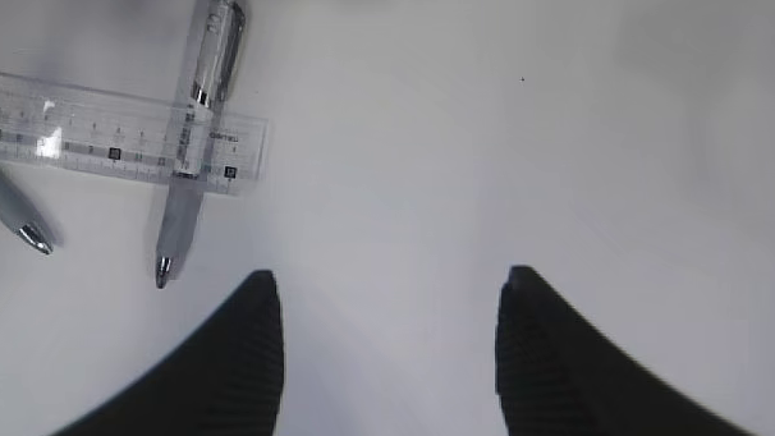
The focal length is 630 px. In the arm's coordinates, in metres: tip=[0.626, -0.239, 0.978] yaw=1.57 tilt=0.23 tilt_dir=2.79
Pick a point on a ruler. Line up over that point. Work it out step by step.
Ruler: pixel (102, 133)
Where the gripper would land: (350, 129)
Error right in the picture ≈ -0.109 m
Error up in the picture ≈ 0.002 m
Picture right, in the arm's axes = (cos(yaw), sin(yaw)) = (cos(1.57), sin(1.57)) = (0.001, 1.000)
Picture up, in the arm's axes = (-sin(yaw), cos(yaw)) = (-1.000, 0.001)
Move = error right × picture right + error up × picture up = -0.109 × (0.001, 1.000) + 0.002 × (-1.000, 0.001) = (-0.002, -0.109) m
New position = tip + move = (0.626, -0.239) + (-0.002, -0.109) = (0.624, -0.348) m
Distance to move = √((-0.002)² + (-0.109)²) = 0.109 m
Lined up already (within 0.02 m)? 0.109 ≥ 0.02, so no
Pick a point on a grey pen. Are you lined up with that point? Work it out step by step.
Grey pen: pixel (3, 197)
Where the gripper would land: (350, 129)
Error right in the picture ≈ -0.154 m
Error up in the picture ≈ -0.026 m
Picture right, in the arm's axes = (cos(yaw), sin(yaw)) = (cos(1.57), sin(1.57)) = (0.001, 1.000)
Picture up, in the arm's axes = (-sin(yaw), cos(yaw)) = (-1.000, 0.001)
Move = error right × picture right + error up × picture up = -0.154 × (0.001, 1.000) + (-0.026) × (-1.000, 0.001) = (0.026, -0.154) m
New position = tip + move = (0.626, -0.239) + (0.026, -0.154) = (0.652, -0.393) m
Distance to move = √(0.026² + (-0.154)²) = 0.156 m
Lined up (within 0.02 m)? 0.156 ≥ 0.02, so no
